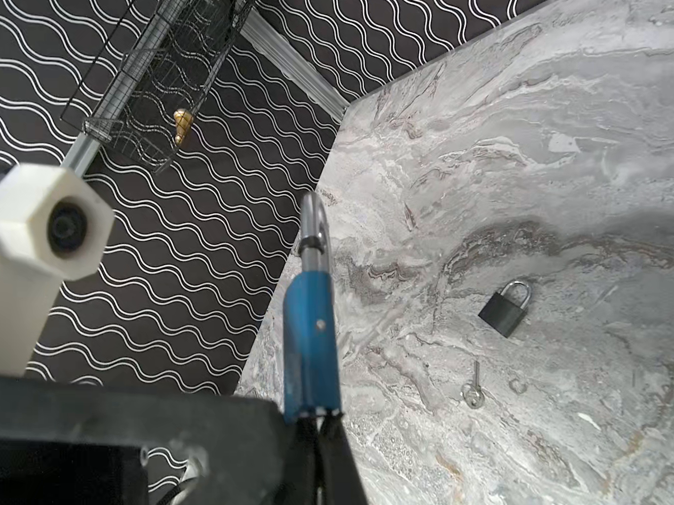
Let me know the depth of the point at (346,230). Measure in centimetres.

around 58.3 cm

If you measured straight from the point at (346,230) to the point at (264,352) with a ruler, what would you get in centimetres?

around 25.4 cm

Give me the direct distance from the point at (454,91) to the point at (412,159). Measure in centimetres.

around 11.4 cm

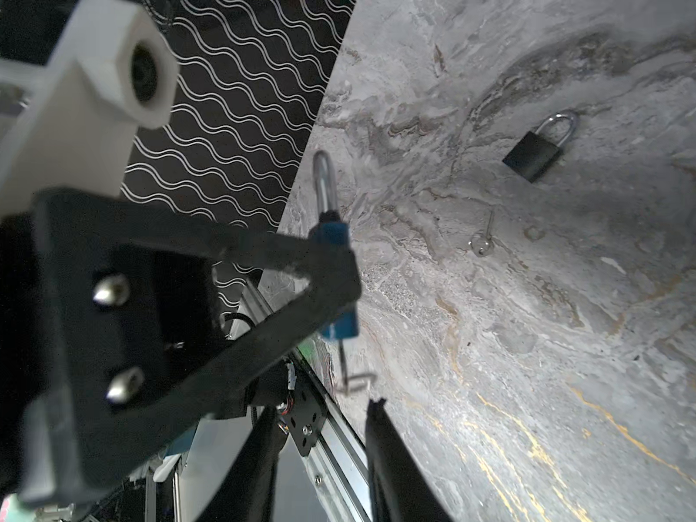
Let me know the depth of the point at (445,61). Measure in centimetres.

around 35.3 cm

If you measured straight from the point at (488,200) to the point at (406,450) with a ruler, what would you get in centimetres?

around 25.0 cm

Give me the direct distance from the point at (445,61) to the point at (166,398). Measure in centimetres.

around 41.3 cm

